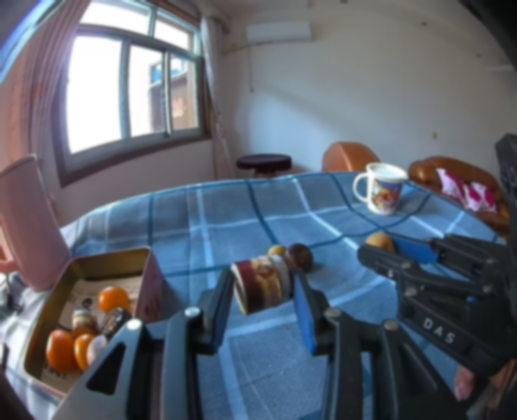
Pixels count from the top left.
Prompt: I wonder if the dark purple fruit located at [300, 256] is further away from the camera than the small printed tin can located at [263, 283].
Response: yes

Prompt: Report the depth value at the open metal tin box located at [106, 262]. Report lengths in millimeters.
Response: 215

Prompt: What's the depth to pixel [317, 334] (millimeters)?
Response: 69

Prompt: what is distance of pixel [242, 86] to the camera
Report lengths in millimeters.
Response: 2150

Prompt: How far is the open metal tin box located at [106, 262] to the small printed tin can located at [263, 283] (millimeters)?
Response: 245

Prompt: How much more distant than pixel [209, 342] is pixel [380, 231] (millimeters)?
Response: 257

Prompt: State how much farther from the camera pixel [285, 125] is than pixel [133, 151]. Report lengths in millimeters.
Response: 1160

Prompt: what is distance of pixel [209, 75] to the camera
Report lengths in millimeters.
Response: 1798

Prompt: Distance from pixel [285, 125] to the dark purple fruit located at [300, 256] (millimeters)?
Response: 2448

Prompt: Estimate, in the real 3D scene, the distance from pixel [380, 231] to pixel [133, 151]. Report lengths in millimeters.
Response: 1498

